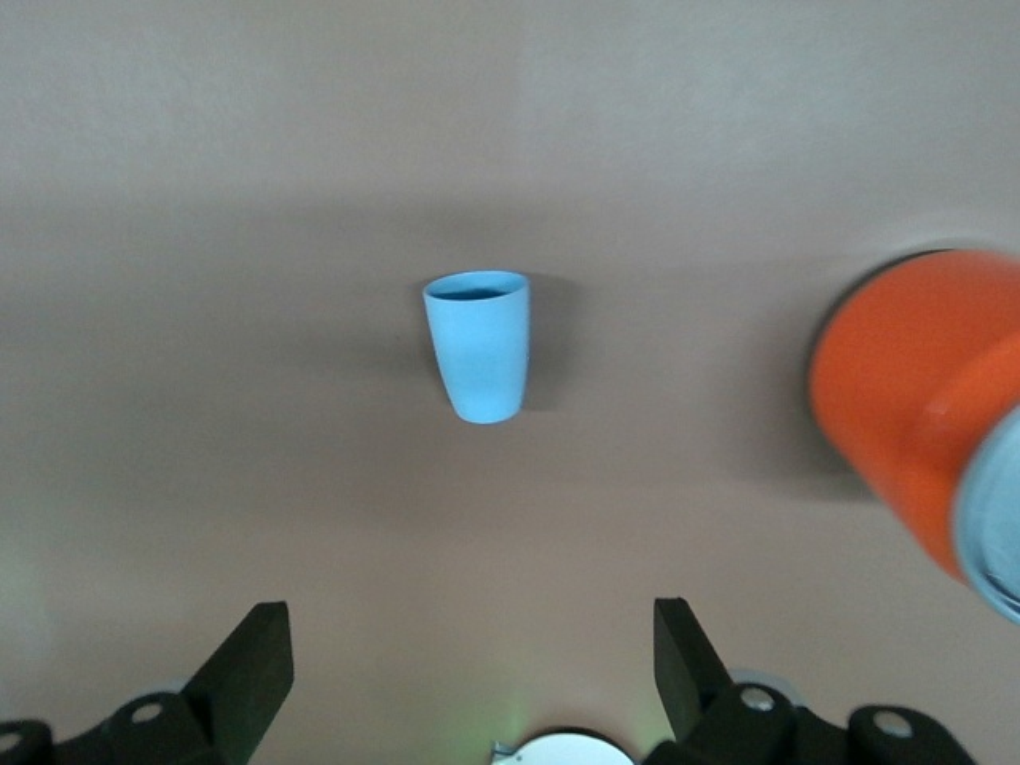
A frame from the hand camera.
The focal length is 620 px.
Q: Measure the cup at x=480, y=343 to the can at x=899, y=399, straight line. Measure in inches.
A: about 10.4in
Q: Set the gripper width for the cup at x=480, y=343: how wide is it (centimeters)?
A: about 7.1cm
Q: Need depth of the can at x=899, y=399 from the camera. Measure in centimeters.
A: about 35.5cm
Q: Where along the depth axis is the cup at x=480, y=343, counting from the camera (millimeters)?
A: about 440mm
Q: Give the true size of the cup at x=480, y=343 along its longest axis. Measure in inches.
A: about 4.7in
